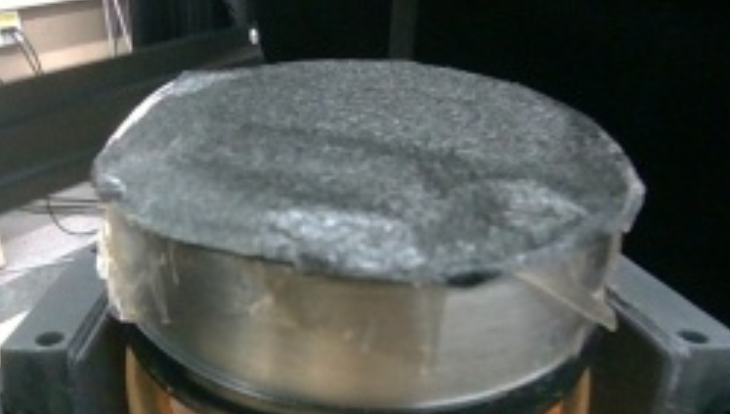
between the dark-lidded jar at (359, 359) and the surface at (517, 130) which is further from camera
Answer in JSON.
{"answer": "surface at (517, 130)"}
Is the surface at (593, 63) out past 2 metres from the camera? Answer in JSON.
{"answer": false}
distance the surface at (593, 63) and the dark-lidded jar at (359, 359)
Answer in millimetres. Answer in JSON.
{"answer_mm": 1112}
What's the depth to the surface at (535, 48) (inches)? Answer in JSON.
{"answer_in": 43.9}
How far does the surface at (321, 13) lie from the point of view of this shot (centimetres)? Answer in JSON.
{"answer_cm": 128.5}
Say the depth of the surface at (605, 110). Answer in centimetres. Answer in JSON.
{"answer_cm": 109.6}
